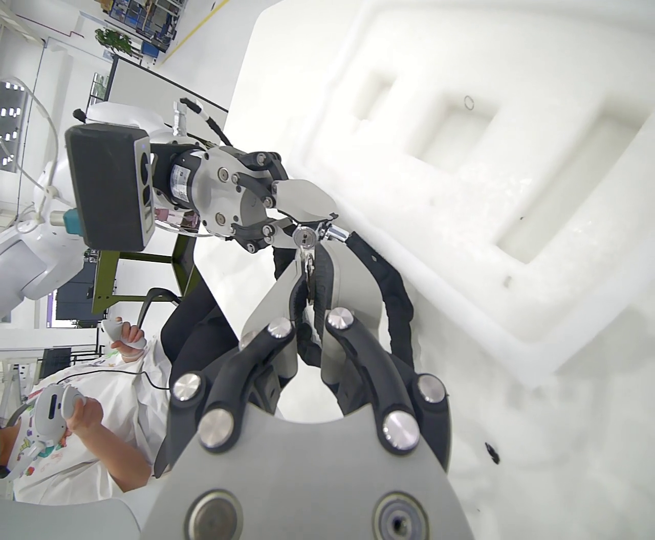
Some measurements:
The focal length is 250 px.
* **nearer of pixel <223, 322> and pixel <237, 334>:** Pixel <237, 334>.
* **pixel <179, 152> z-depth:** 22.0 cm.
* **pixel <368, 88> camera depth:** 23.9 cm.
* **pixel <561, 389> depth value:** 14.1 cm.
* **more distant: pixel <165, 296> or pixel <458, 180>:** Pixel <165, 296>.
